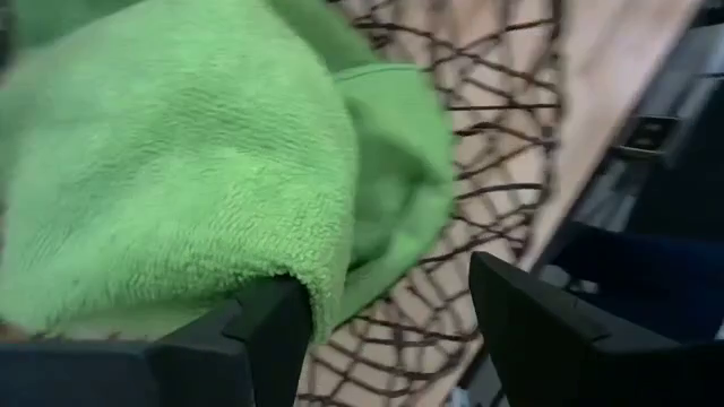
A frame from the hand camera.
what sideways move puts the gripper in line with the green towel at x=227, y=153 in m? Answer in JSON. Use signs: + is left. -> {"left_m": 0.046}
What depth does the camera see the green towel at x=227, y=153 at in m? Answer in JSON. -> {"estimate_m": 0.097}
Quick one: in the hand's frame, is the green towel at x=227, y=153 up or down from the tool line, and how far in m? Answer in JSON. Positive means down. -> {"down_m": -0.036}
